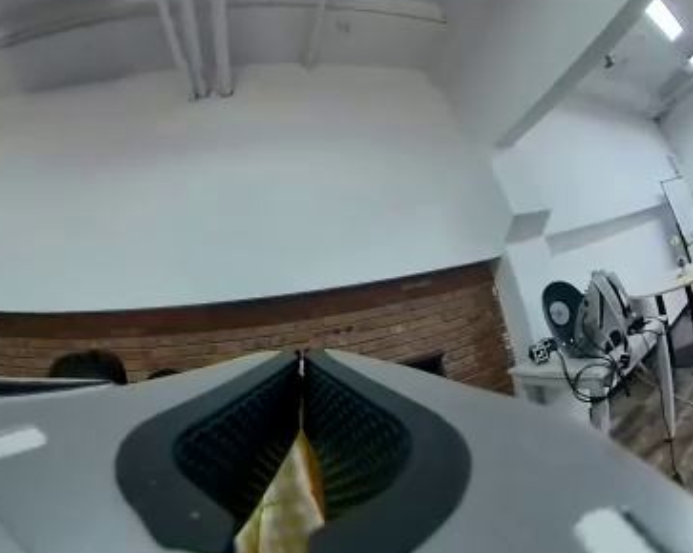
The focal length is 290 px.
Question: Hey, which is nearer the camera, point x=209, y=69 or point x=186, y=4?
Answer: Comparing how far point x=209, y=69 and point x=186, y=4 are from the camera, the nearer is point x=186, y=4.

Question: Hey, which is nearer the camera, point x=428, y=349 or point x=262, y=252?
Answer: Comparing how far point x=428, y=349 and point x=262, y=252 are from the camera, the nearer is point x=262, y=252.

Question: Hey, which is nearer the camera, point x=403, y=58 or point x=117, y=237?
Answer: Comparing how far point x=403, y=58 and point x=117, y=237 are from the camera, the nearer is point x=117, y=237.

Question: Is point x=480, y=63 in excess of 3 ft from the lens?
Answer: Yep

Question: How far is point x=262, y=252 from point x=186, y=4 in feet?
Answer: Going straight from point x=262, y=252 to point x=186, y=4 covers 4.5 ft.

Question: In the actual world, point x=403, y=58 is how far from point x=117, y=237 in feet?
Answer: Taking depth into account, point x=403, y=58 and point x=117, y=237 are 8.0 ft apart.

